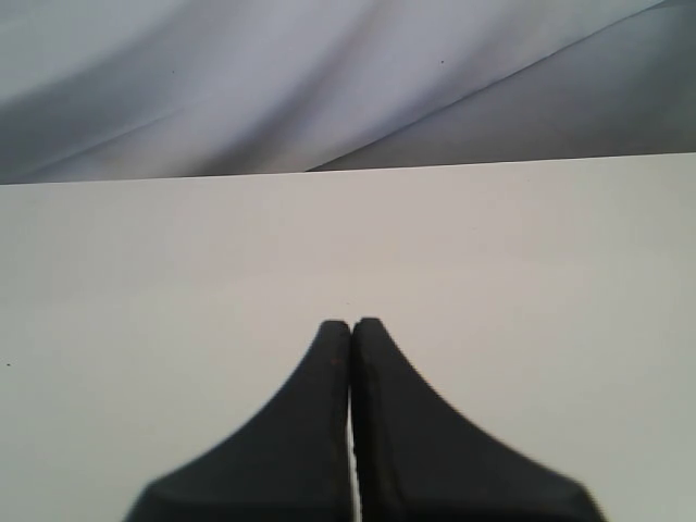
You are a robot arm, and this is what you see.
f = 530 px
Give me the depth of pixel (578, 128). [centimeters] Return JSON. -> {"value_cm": 95}
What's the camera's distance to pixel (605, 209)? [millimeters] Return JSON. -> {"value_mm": 566}
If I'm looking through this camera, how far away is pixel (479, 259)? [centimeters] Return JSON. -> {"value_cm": 50}
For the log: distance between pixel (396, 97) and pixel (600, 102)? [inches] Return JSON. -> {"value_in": 14}
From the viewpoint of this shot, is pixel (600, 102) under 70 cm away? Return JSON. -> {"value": false}
